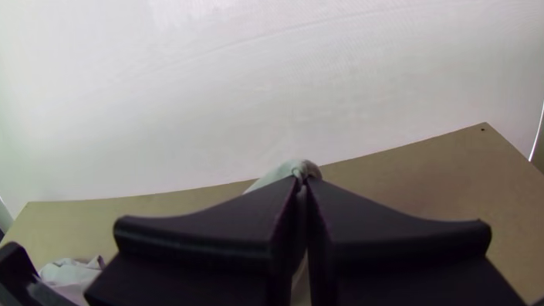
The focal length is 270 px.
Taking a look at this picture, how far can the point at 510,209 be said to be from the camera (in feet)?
0.687

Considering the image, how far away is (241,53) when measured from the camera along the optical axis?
0.351m

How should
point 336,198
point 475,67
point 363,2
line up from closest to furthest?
point 336,198 → point 363,2 → point 475,67

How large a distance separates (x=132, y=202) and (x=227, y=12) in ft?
1.251

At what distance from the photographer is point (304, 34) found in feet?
1.093

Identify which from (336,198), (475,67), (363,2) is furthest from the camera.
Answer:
(475,67)

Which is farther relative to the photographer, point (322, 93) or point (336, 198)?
point (322, 93)

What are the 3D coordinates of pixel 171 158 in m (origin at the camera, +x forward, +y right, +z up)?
(0.448, -0.178, -0.013)

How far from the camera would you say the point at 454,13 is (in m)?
0.296

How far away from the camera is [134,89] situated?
1.261 feet

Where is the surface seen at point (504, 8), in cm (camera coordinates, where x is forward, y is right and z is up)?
(27.5, 40.5, 23.9)

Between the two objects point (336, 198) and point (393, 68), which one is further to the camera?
point (393, 68)

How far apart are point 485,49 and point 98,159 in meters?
0.767

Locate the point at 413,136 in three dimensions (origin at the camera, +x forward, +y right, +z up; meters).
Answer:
(0.407, 0.239, 0.023)

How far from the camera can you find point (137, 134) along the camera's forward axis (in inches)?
16.87

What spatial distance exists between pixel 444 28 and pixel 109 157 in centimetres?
64.2

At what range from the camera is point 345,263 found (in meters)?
0.039

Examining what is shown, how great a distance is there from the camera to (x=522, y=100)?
1.200 ft

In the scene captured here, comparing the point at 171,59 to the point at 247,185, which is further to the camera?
the point at 247,185

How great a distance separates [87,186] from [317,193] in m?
0.627

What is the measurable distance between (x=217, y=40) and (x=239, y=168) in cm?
21.2

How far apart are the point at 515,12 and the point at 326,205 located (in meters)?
0.537

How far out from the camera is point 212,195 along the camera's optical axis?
0.417 metres
